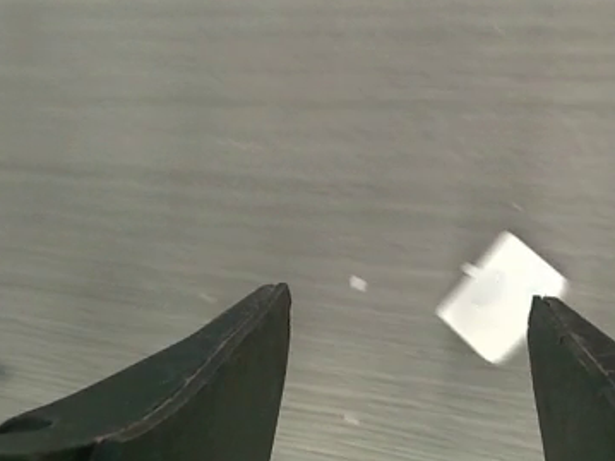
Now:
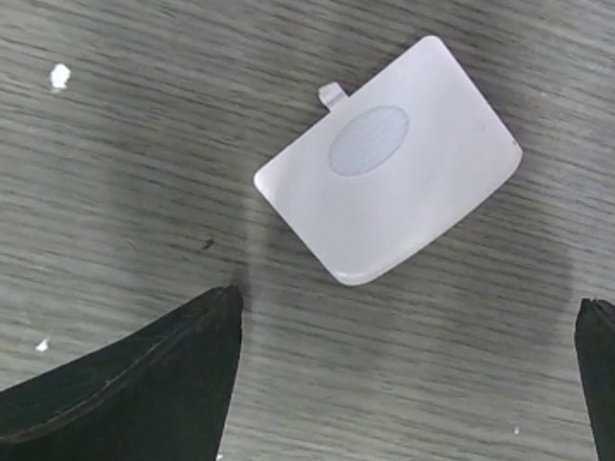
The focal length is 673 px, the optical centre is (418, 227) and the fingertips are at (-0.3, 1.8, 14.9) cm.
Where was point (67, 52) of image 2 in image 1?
[355, 271]
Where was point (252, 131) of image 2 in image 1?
[433, 291]
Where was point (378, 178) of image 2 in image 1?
[495, 305]
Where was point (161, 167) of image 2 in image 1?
[395, 316]
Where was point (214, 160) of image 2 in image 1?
[416, 308]
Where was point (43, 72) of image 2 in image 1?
[346, 281]
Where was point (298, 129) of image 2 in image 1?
[453, 285]
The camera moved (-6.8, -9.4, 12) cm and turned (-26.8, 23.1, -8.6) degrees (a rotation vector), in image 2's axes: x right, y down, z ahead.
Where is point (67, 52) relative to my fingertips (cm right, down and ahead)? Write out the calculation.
Same point in image 1: (355, 271)
Lens distortion: small
Corrected for the turn = (355, 271) rotated by (26.8, -23.1, 8.6) degrees = (47, -119)
Parallax in y = -119 − 52 = -171 px
Pixels from centre = -119 − 227 = -346 px
Depth = (focal length × move down − pixels from centre × move ahead) / parallax = (673 × (-9.4) − (-346) × 12) / (-171) = (-6326.2 − (-4152)) / (-171) = -2174.2 / (-171) = 12.7 cm
Right of the camera = (x − centre x) × depth / focal length = (67 − 418) × 12.7 / 673 = -6.6 cm
Down from the camera = (y − centre y) × depth / focal length = (52 − 227) × 12.7 / 673 = -3.3 cm
Offset = (right, down, depth) − fingertips = (-6.6, -3.3, 12.7) − (-0.3, 1.8, 14.9) = (-6.3, -5.1, -2.2) cm
If I closed now, would that point be between the fingertips? no
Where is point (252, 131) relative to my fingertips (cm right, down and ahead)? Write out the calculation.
Same point in image 1: (433, 291)
Lens distortion: small
Corrected for the turn = (433, 291) rotated by (26.8, -23.1, 8.6) degrees = (150, -70)
Parallax in y = -70 − 131 = -201 px
Pixels from centre = -70 − 227 = -297 px
Depth = (focal length × move down − pixels from centre × move ahead) / parallax = (673 × (-9.4) − (-297) × 12) / (-201) = (-6326.2 − (-3564)) / (-201) = -2762.2 / (-201) = 13.7 cm
Right of the camera = (x − centre x) × depth / focal length = (252 − 418) × 13.7 / 673 = -3.4 cm
Down from the camera = (y − centre y) × depth / focal length = (131 − 227) × 13.7 / 673 = -2.0 cm
Offset = (right, down, depth) − fingertips = (-3.4, -2.0, 13.7) − (-0.3, 1.8, 14.9) = (-3.1, -3.8, -1.2) cm
If I closed now, would that point be between the fingertips? no
